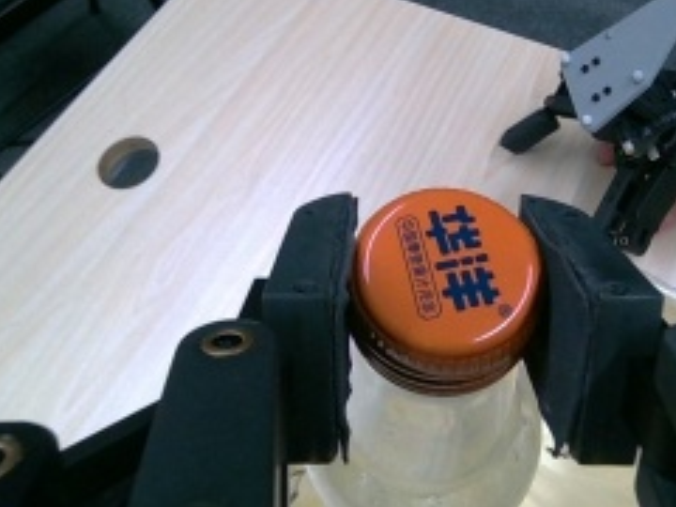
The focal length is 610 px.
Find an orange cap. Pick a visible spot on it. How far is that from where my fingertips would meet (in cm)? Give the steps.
Where the fingertips would meet: pixel (441, 252), depth ≈ 11.2 cm
Orange cap: pixel (446, 277), depth ≈ 8.8 cm
Ahead = object depth - fingertip depth = 8.8 - 11.2 = -2.4 cm
Right of the fingertips ≈ -0.2 cm
Down from the fingertips ≈ 0.2 cm
Distance = sqrt(ahead^2 + right^2 + down^2) = sqrt((-2.4)^2 + (-0.2)^2 + 0.2^2) = 2.4 cm
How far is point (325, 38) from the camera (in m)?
0.53
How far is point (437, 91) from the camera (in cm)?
49.5
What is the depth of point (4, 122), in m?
1.32
